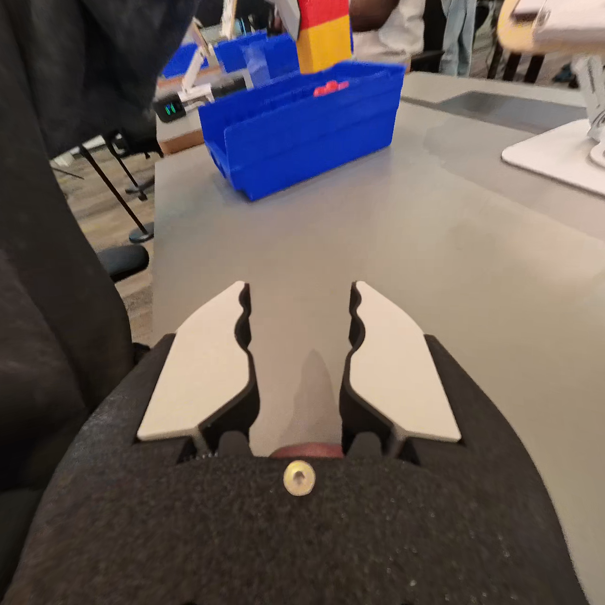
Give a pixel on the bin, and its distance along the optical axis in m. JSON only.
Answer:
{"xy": [304, 137], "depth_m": 0.365}

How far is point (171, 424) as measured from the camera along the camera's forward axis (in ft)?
0.20

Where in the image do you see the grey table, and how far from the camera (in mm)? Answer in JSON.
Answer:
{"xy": [425, 278], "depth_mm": 242}

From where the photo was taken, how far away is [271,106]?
0.49 metres

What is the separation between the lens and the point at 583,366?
169 mm

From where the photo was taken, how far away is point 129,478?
2.07 inches

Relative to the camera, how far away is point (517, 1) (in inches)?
10.64

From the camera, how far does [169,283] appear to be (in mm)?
309

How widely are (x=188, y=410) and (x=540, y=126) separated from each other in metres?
0.59

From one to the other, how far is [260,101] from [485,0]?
1.70m

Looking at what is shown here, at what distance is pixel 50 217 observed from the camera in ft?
0.72

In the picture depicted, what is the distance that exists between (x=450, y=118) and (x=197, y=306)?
1.829ft

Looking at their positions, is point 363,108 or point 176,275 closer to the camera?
point 176,275

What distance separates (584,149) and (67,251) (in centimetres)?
59.5

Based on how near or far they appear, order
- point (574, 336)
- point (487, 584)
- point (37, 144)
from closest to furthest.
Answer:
point (487, 584) → point (574, 336) → point (37, 144)

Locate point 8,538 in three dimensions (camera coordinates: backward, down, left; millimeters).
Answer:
(-176, 163, 204)

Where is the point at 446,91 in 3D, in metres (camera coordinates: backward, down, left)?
(-0.572, -0.476, -0.324)

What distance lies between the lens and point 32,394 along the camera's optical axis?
177mm

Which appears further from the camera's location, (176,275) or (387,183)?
(387,183)
